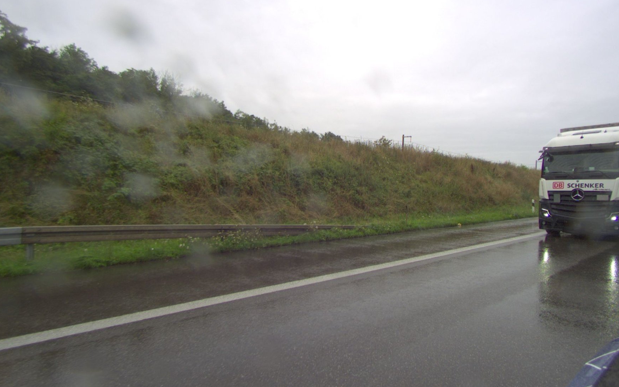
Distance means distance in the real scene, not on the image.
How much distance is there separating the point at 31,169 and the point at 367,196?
44.7 ft

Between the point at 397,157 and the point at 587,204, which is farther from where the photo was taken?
the point at 397,157

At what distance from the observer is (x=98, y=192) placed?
1079 cm

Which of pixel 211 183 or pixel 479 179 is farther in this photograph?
pixel 479 179

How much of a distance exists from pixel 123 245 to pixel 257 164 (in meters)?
8.35

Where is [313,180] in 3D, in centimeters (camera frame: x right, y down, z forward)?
(20, -63, 1730)

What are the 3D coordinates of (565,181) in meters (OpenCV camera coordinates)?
(8.71, -0.38, 11.84)

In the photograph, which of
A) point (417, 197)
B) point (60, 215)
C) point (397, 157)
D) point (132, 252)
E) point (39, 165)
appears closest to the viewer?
point (132, 252)

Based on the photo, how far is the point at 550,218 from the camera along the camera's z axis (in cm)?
1201

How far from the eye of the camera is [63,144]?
11593mm

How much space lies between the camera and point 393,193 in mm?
20006

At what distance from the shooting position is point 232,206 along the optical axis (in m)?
13.3

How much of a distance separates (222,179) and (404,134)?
1791 inches

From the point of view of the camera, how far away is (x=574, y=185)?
11.6 meters

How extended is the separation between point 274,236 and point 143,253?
12.0ft

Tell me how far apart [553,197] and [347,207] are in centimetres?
817

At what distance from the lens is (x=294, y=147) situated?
1993 centimetres

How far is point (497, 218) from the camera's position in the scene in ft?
62.4

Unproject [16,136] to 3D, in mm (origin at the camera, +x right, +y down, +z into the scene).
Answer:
(-8584, -1597, 10406)

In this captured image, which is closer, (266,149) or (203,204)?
(203,204)

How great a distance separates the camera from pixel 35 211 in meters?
9.50

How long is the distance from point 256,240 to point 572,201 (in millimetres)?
10471

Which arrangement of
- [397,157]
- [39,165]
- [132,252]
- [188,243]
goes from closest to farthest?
1. [132,252]
2. [188,243]
3. [39,165]
4. [397,157]
